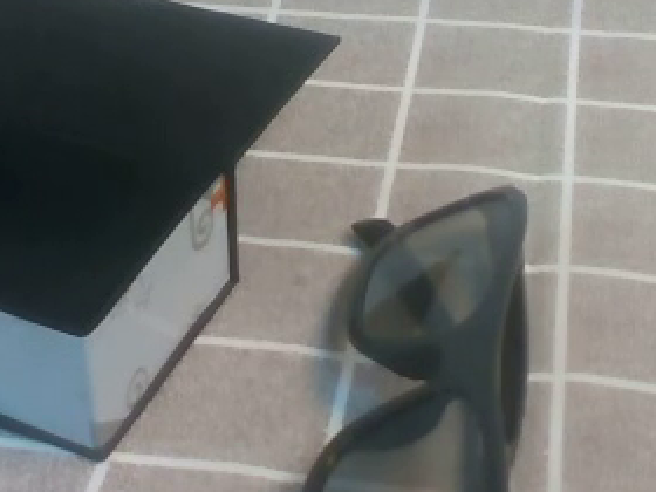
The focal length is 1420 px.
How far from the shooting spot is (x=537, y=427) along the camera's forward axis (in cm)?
32.1

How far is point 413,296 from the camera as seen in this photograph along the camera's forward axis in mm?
340

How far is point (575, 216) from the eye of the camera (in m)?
0.38

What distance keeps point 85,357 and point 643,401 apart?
126mm

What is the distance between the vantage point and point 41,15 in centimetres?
39.1

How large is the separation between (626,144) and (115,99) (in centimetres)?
14.7

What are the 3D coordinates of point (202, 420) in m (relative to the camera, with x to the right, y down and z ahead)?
(-0.028, 0.040, 0.322)

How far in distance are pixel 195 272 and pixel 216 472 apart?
0.05m

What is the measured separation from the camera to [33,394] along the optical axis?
31.0 cm

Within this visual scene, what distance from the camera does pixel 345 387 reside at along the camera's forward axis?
1.083 ft

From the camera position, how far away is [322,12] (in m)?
0.47

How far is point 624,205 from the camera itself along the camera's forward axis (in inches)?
15.11

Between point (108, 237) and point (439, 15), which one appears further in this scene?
point (439, 15)

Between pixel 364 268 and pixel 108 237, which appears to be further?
pixel 364 268

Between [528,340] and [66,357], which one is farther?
[528,340]

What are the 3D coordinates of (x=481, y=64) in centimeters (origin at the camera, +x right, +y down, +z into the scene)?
(4.7, -5.6, 44.0)

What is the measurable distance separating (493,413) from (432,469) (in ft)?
0.06
